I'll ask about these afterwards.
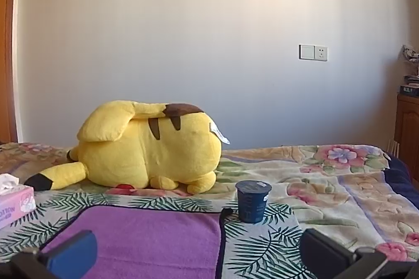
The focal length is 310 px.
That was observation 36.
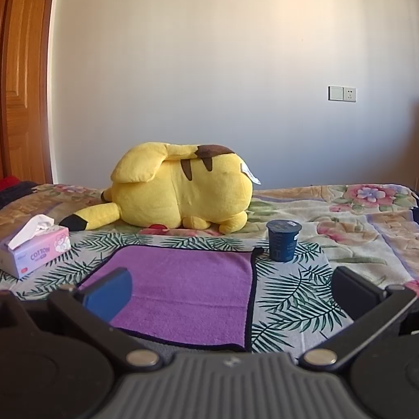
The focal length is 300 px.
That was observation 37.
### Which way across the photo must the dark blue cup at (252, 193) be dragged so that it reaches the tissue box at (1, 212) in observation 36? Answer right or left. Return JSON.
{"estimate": "left"}

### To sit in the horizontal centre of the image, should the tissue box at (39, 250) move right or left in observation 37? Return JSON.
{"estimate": "right"}

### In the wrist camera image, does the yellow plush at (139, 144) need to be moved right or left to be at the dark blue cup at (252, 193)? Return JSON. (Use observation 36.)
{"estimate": "right"}

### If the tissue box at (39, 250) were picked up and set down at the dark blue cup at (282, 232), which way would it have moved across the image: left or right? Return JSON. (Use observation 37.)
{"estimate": "right"}

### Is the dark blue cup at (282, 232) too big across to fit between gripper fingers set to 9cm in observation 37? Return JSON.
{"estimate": false}

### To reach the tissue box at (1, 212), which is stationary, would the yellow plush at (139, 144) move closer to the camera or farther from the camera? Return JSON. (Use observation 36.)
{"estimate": "closer"}

